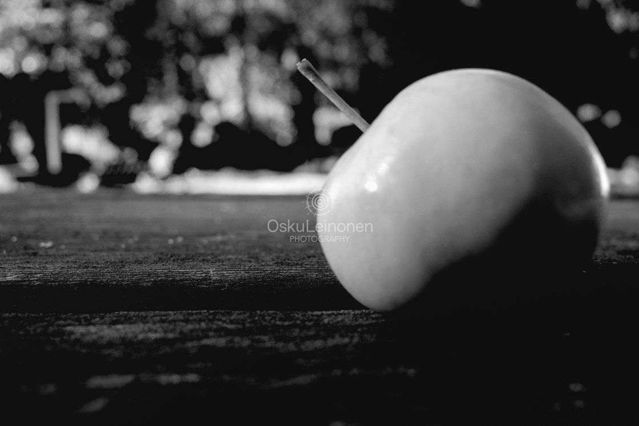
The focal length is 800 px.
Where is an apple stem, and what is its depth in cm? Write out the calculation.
Position in the image: (331, 94)
Edges: (298, 62), (366, 129)
Apparent span = √((366 - 298)² + (129 - 62)²) = 95 px
True span ≈ 2.8 cm
Distance = focal length × true span / apparent span = 800 × 2.8 / 95 = 23.6 cm
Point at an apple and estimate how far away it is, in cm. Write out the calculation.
Position in the image: (462, 189)
Edges: (319, 238), (595, 148)
Apparent span = √((595 - 319)² + (238 - 148)²) = 290 px
True span ≈ 6.7 cm
Distance = focal length × true span / apparent span = 800 × 6.7 / 290 = 18.5 cm
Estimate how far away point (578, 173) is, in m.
0.186
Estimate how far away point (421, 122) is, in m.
0.187
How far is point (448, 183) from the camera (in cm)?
18.1
